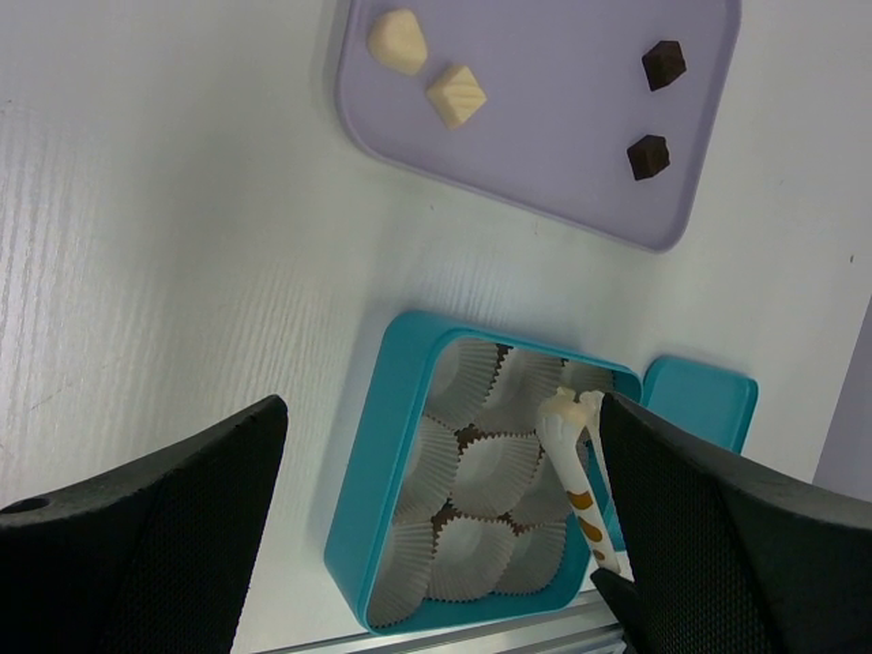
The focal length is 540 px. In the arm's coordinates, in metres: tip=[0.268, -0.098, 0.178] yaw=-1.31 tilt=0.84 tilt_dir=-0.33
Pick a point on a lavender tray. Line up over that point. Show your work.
Lavender tray: pixel (555, 64)
Spot straight below the gripper: (278, 308)
Offset right in the picture ≈ 0.187 m
Offset up in the picture ≈ 0.146 m
Picture right, in the arm's axes = (cos(yaw), sin(yaw)) = (cos(-1.31), sin(-1.31)) = (0.258, -0.966)
Picture up, in the arm's axes = (-sin(yaw), cos(yaw)) = (0.966, 0.258)
Move = offset right * picture right + offset up * picture up = 0.187 * (0.258, -0.966) + 0.146 * (0.966, 0.258) = (0.189, -0.143) m
New position = tip + move = (0.268, -0.098) + (0.189, -0.143) = (0.457, -0.241) m
Length of the move = sqrt(0.189^2 + (-0.143)^2) = 0.237 m
Lined up before the move (within 0.02 m)? 0.237 >= 0.02, so no
